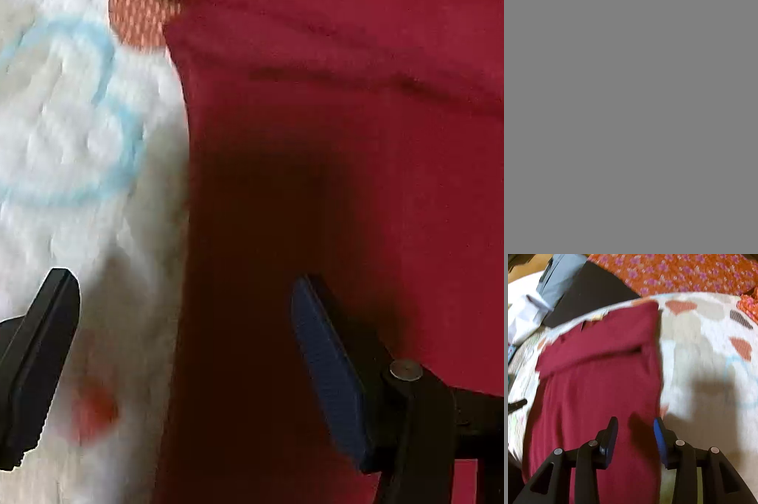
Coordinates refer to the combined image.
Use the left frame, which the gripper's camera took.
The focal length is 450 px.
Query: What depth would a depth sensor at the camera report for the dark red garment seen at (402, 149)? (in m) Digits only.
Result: 0.195
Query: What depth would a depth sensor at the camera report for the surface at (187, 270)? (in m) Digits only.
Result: 0.159
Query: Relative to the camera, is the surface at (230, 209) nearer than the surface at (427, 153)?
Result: yes
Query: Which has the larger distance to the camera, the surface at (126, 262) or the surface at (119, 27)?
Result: surface at (119, 27)
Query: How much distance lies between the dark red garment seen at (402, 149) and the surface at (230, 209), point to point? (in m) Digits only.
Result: 0.087
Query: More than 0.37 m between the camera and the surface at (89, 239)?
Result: no
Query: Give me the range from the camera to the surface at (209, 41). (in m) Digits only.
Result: 0.180
